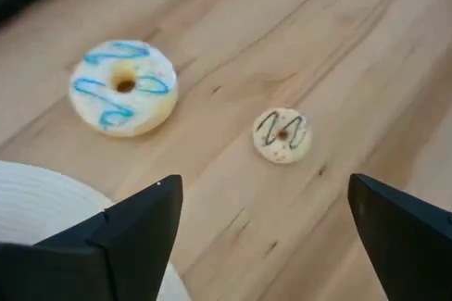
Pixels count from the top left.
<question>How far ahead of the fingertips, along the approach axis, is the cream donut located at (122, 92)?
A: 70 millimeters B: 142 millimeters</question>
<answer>B: 142 millimeters</answer>
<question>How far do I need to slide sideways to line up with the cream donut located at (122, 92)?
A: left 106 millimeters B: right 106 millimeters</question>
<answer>A: left 106 millimeters</answer>
